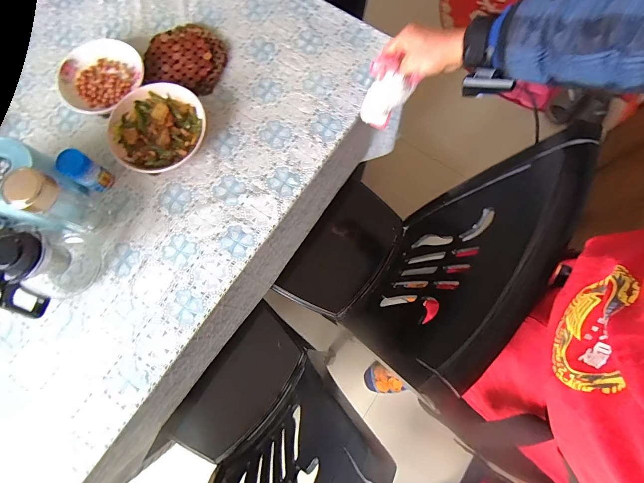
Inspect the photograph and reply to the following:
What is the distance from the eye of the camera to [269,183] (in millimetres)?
656

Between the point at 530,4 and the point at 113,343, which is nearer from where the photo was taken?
the point at 530,4

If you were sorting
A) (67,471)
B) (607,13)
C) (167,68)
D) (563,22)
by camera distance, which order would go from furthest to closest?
(167,68) > (67,471) > (563,22) > (607,13)

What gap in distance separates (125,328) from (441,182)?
4.373 ft

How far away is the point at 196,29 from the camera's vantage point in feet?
2.387

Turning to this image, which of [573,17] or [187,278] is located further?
[187,278]

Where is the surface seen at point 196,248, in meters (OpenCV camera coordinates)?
(-0.240, 0.014, 0.626)

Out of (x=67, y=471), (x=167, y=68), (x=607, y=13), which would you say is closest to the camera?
(x=607, y=13)

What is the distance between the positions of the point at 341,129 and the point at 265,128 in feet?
0.521

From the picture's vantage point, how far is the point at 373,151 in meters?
1.020

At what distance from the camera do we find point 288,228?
729 millimetres

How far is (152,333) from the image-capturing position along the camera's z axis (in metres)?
0.591

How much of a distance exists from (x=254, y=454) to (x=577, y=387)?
28.28 inches

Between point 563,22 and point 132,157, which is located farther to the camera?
point 132,157

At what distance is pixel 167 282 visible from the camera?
2.000 ft

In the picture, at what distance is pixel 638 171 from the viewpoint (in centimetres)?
109.4

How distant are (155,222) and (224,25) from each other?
478mm

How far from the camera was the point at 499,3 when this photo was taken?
1768 mm

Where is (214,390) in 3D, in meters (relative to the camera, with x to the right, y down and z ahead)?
(-0.286, 0.394, 0.868)

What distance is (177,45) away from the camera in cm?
71.1

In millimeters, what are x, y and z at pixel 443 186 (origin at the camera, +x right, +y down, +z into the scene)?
(550, -247, 1485)

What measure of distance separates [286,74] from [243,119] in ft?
0.459

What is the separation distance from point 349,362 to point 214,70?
1092 millimetres
